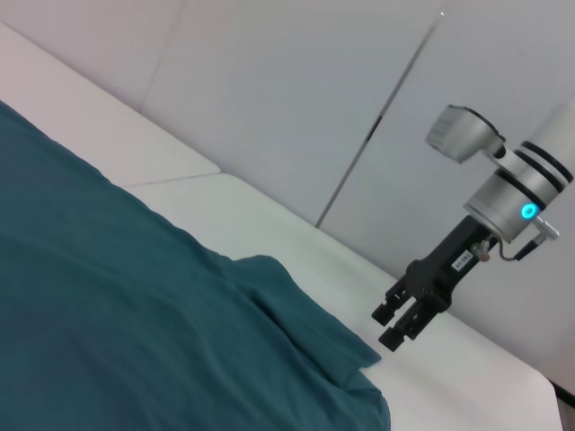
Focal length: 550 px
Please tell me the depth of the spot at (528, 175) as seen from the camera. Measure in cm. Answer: 49.7 cm
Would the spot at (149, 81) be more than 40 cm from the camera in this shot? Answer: yep
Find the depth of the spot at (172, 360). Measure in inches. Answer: 16.5 in
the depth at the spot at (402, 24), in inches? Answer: 30.6 in
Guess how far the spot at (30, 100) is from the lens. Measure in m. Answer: 0.763 m
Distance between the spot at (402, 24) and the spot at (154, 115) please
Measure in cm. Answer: 43.7 cm
